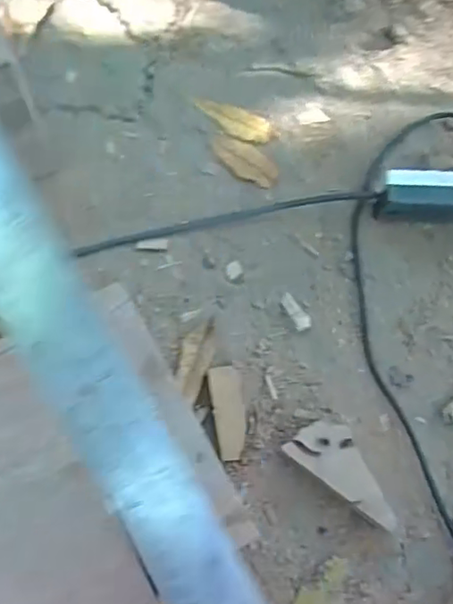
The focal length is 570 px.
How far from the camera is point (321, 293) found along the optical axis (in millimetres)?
629

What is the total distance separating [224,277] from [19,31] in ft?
1.33

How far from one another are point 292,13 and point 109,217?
0.36m

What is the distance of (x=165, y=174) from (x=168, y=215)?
5.2cm

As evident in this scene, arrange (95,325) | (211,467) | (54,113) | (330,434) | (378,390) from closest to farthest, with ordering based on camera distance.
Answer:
(95,325) → (211,467) → (330,434) → (378,390) → (54,113)

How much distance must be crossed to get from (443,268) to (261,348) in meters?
0.22

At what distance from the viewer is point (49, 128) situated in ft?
2.17

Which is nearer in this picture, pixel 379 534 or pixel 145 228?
pixel 379 534

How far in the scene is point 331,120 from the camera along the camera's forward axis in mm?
694

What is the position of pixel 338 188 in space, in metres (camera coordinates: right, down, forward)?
(0.129, -0.131, 0.662)

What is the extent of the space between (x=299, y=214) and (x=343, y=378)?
193 millimetres

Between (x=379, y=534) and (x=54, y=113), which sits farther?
(x=54, y=113)

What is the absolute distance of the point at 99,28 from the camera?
2.322 ft

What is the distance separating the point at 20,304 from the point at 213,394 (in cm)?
35.5

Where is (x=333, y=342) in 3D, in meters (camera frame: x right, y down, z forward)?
(0.116, 0.044, 0.614)

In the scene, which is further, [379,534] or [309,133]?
[309,133]

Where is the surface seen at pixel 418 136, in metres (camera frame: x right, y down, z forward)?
(0.227, -0.195, 0.684)

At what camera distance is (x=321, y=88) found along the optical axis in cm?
69.9

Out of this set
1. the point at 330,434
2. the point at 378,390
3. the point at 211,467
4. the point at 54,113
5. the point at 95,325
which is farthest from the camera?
the point at 54,113

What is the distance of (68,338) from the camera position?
0.24m

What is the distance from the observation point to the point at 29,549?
28.6cm

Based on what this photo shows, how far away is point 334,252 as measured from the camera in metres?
0.64

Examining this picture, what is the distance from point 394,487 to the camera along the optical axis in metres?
0.56
